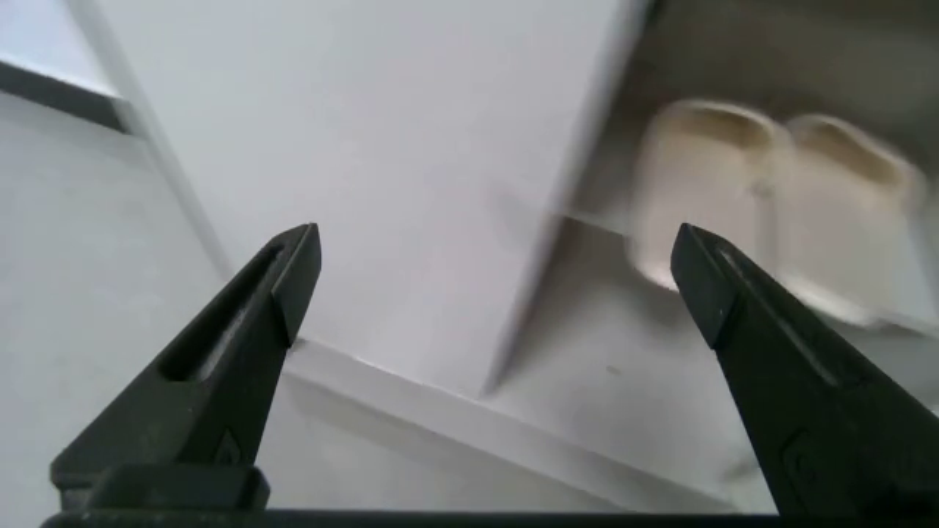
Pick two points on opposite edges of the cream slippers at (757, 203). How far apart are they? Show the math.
Actual size ≈ 21.0 cm
Edge pixels: (636, 179), (916, 235)
Size in pixels = sqrt((916 - 636)^2 + (235 - 179)^2) = 286 px
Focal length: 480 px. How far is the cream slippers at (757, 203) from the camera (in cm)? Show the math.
Depth = focal length * actual size / size in pixels = 480 * 21.0 / 286 = 35.2 cm
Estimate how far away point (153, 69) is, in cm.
27.5
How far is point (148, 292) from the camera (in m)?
0.680
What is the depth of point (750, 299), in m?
0.095
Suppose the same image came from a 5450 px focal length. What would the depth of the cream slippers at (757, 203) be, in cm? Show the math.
Depth = focal length * actual size / size in pixels = 5450 * 21.0 / 286 = 400.2 cm
